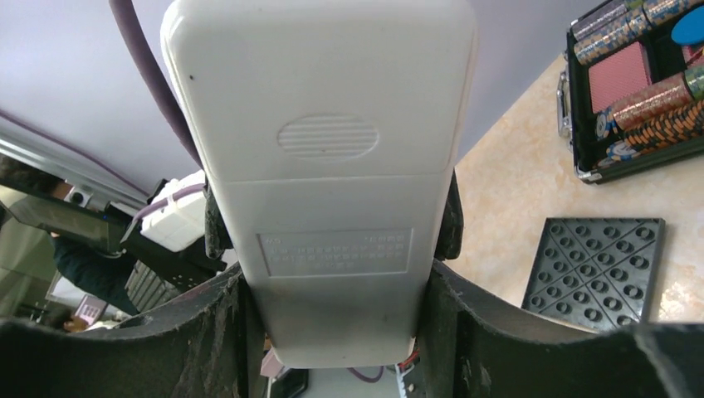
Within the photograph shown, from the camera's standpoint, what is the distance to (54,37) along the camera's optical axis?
1.855 feet

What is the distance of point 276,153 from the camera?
0.238 feet

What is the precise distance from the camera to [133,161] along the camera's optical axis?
0.707 m

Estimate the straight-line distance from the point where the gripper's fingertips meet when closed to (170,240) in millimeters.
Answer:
324

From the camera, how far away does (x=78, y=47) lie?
577 mm

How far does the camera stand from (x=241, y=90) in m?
0.064

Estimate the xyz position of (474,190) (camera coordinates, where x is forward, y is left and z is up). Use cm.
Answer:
(63.7, -21.7, 2.0)

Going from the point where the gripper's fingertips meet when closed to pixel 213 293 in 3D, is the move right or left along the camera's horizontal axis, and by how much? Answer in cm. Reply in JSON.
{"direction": "left", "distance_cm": 3.1}

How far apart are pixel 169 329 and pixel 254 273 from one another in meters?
0.034

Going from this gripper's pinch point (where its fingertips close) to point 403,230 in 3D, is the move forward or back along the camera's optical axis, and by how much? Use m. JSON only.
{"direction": "back", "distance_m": 0.060}

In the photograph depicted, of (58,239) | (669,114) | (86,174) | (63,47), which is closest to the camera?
(669,114)

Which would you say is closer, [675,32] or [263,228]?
[263,228]

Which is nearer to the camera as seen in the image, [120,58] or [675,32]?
[675,32]

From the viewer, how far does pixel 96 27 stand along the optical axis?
56.2 centimetres

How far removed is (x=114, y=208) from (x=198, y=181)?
518 mm

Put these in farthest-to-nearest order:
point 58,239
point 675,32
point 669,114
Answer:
1. point 58,239
2. point 675,32
3. point 669,114

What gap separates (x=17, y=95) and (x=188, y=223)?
0.515 meters

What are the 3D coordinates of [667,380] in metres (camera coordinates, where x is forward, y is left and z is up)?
(0.032, -0.029, -0.016)

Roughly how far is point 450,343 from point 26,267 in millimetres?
4404

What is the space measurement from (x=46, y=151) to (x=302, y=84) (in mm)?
836

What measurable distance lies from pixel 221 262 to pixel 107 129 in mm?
409

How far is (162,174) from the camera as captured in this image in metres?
0.730

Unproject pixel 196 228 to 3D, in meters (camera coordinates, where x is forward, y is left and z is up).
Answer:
(0.385, 0.168, -0.029)

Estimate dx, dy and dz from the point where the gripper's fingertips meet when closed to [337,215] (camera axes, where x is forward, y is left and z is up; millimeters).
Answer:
(-65, -1, 17)

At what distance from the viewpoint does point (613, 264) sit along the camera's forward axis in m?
0.386

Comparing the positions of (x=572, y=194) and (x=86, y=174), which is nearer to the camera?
(x=572, y=194)

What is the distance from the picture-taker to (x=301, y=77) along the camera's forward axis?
0.205ft
